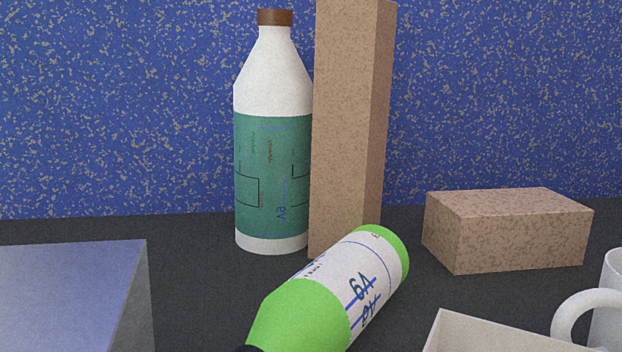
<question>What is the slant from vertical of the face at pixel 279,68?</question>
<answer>28 degrees</answer>
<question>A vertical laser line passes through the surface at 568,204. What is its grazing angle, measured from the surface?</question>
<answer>90 degrees</answer>
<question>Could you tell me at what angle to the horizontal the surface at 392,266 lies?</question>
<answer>64 degrees</answer>
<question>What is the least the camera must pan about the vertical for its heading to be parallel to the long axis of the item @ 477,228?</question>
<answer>77 degrees</answer>
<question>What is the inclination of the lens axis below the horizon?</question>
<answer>17 degrees</answer>
